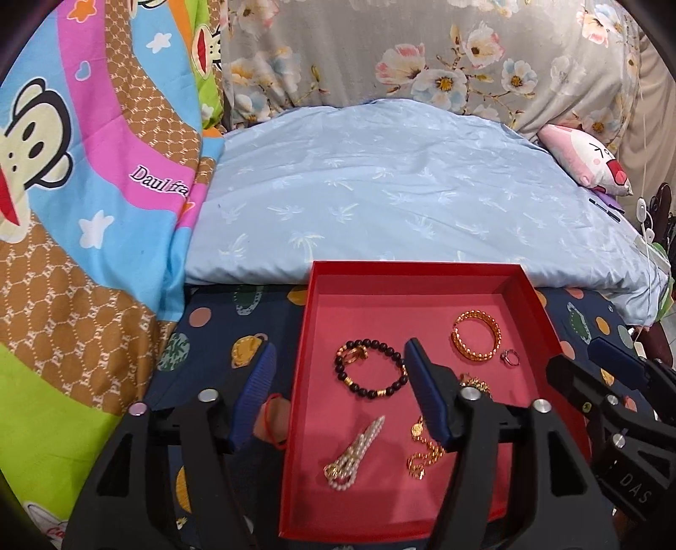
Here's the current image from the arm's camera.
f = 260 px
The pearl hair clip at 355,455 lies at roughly 159 mm from the camera.
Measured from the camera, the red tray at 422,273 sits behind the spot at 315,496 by 119 mm.
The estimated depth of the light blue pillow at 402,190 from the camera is 391 mm.
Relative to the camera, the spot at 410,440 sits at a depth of 176 mm.
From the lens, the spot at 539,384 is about 187 mm away.
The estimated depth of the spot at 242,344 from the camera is 247 mm.
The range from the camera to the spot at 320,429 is 185 mm.
